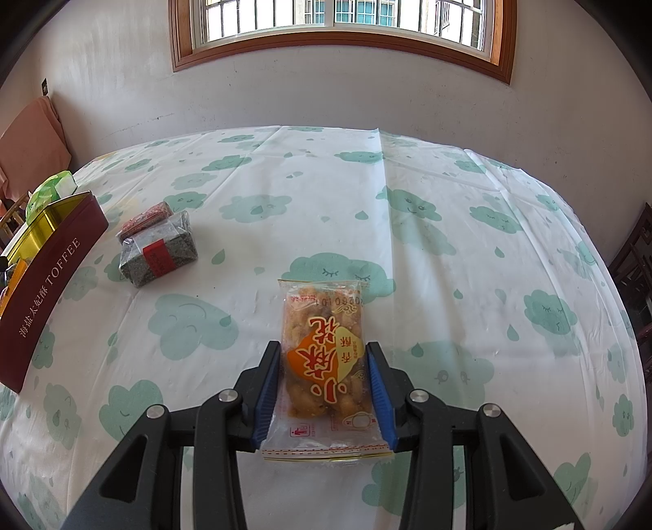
Distance from camera: which is greater, the surface at (415,304) or the surface at (410,148)? -> surface at (410,148)
camera to the surface at (141,253) distance pls
In centimeters, please. A rough figure will do. Leave out the unit. -> 14
In this picture, how far from the camera is the surface at (279,371) in centimeters? A rough figure will do. Leave out the unit. -> 10
If you stretched a string from the surface at (415,304) straight to the surface at (338,447), how long would it be in centimeters? A rough figure will do. Leave out the unit. -> 10
